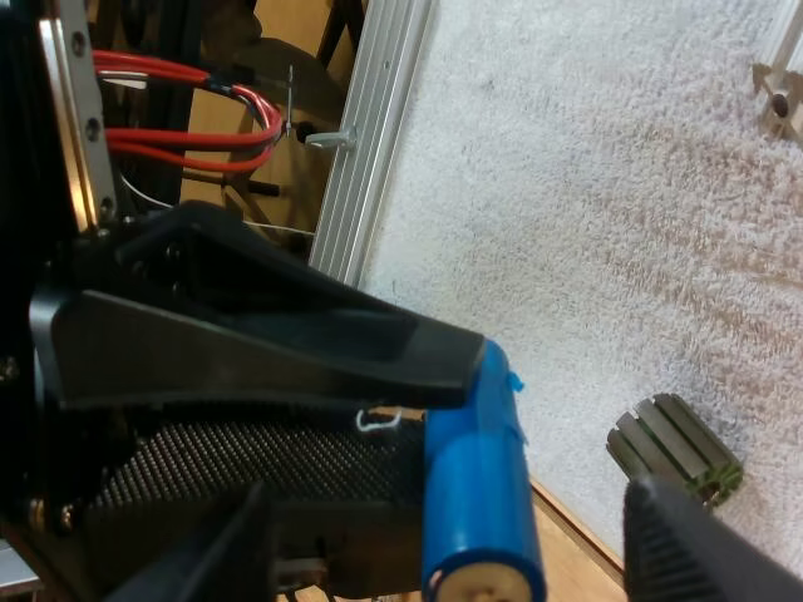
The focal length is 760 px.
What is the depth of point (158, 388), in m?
0.139
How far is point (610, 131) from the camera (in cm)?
39.9
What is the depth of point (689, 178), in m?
0.354
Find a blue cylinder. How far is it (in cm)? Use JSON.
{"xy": [481, 539], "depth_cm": 11.4}
